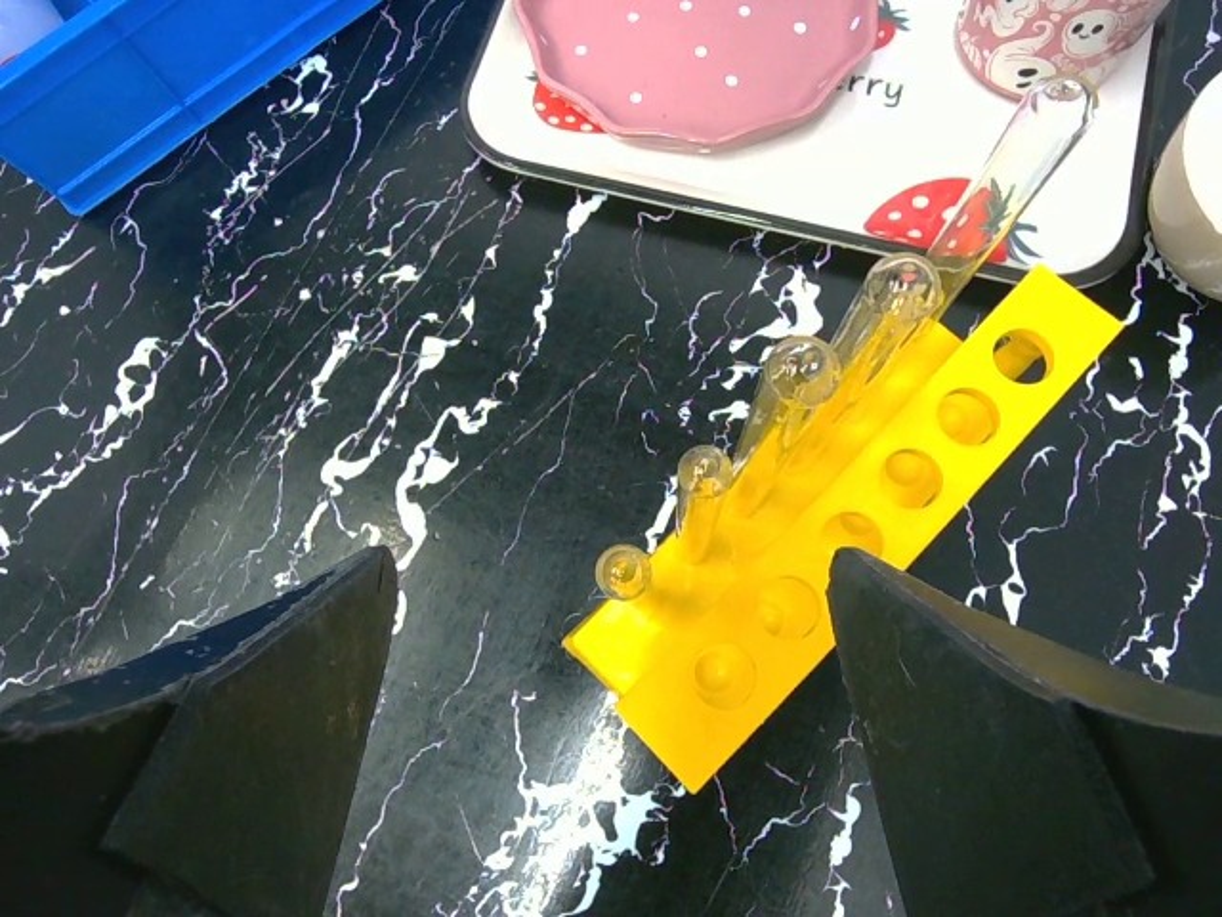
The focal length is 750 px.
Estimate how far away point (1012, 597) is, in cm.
33.9
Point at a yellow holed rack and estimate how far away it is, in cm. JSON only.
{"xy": [718, 629], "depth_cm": 25.6}
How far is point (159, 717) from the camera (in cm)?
7.3
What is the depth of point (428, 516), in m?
0.366
